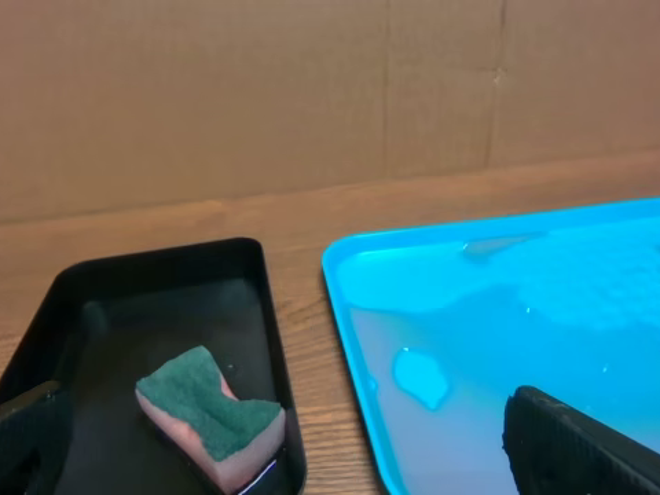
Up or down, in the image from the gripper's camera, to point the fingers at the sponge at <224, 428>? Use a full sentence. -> To point straight at the sponge at <224, 428>, the robot's hand shifts in its camera picture down.
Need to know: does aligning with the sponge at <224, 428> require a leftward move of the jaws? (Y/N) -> Y
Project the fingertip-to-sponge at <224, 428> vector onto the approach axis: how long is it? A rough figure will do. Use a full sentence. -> The forward distance from the fingertips along the tool axis to the sponge at <224, 428> is 11cm.
